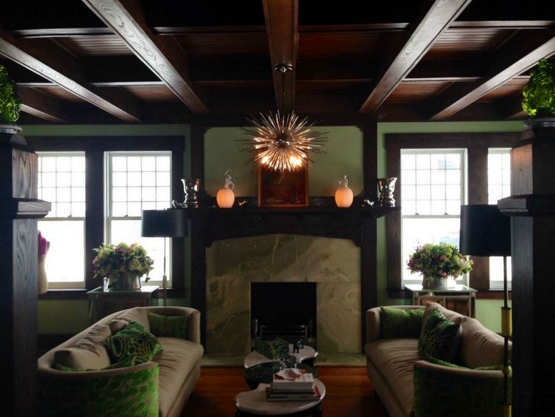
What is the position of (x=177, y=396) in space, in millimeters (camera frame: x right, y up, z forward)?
(-737, -1382, 3490)

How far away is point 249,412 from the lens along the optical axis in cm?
304

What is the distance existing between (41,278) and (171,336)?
68.8 inches

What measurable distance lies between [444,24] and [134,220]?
439 cm

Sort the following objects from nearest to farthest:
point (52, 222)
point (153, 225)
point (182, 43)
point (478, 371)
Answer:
point (478, 371), point (182, 43), point (153, 225), point (52, 222)

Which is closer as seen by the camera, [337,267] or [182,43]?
[182,43]

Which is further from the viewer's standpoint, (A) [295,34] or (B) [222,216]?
(B) [222,216]

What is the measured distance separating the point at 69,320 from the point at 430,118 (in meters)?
4.98

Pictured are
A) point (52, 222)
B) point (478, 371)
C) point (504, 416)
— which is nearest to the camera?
point (504, 416)

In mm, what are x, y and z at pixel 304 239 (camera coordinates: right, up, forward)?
(316, -363, 5590)

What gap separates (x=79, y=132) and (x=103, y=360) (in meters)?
3.53

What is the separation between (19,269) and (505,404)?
6.57 ft

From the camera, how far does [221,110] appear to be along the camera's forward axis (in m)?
5.55

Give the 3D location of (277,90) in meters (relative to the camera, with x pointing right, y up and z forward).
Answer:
(0.00, 1.04, 4.15)

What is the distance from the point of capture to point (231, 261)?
5.61m

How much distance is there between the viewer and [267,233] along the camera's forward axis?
560cm

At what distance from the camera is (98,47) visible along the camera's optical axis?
3.62m

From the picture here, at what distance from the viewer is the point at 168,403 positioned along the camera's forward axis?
316cm

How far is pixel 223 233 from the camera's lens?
221 inches

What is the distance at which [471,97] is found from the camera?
4488mm

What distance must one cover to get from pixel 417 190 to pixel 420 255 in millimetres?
944

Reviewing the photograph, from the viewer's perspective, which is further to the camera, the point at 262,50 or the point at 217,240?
the point at 217,240

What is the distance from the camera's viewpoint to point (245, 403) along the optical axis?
3.14 metres
